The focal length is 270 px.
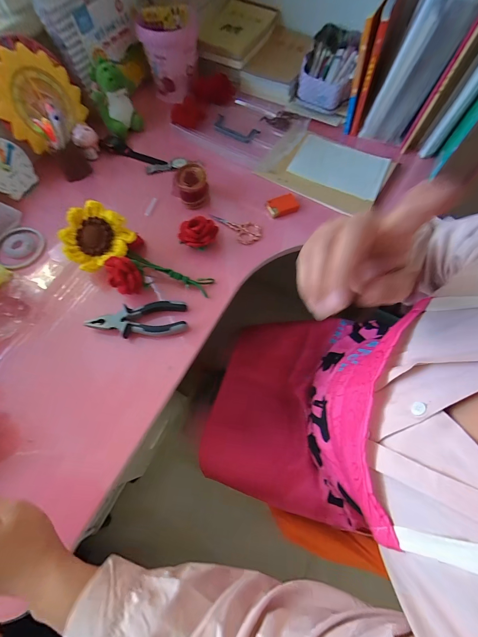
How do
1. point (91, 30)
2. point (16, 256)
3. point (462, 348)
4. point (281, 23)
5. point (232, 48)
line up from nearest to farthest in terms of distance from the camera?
point (462, 348), point (16, 256), point (91, 30), point (281, 23), point (232, 48)

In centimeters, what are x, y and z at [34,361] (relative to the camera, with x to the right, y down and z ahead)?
(-31.7, 6.6, 41.5)

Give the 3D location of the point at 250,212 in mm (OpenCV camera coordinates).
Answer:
(37, -349, 880)

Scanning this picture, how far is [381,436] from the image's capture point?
24.1cm

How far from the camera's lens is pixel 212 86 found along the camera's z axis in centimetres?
65.9

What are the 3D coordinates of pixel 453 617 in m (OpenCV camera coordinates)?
(0.125, 0.174, 0.156)

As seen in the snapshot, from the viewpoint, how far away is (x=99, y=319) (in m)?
0.42

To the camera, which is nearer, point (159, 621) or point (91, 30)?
point (159, 621)

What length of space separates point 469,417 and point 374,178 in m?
0.52

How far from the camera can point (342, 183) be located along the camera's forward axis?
0.54 m

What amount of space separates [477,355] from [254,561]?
1.10 meters

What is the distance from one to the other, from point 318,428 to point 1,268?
0.61 metres

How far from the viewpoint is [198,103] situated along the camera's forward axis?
25.31 inches

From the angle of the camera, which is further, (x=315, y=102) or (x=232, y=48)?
(x=232, y=48)

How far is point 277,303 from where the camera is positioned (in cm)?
77.9

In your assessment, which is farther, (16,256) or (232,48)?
(232,48)

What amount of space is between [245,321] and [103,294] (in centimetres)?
39.2

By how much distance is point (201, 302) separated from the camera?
1.463 feet

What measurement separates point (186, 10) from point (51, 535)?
0.99m

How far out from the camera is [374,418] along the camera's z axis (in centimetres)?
25.6

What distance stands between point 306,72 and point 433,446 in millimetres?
723

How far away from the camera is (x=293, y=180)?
0.55 m

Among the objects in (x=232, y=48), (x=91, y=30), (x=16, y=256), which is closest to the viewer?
(x=16, y=256)
